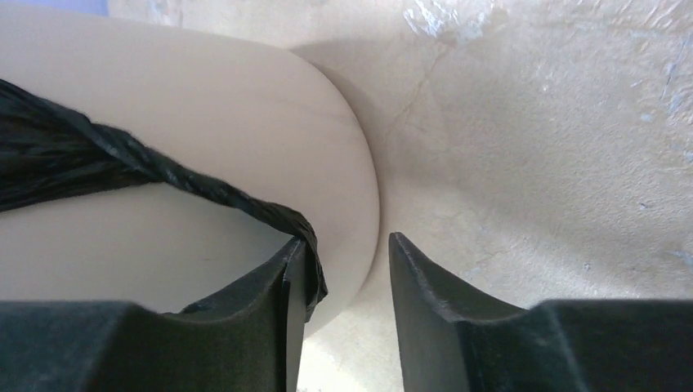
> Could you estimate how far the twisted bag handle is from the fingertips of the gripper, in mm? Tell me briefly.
Distance is 100 millimetres.
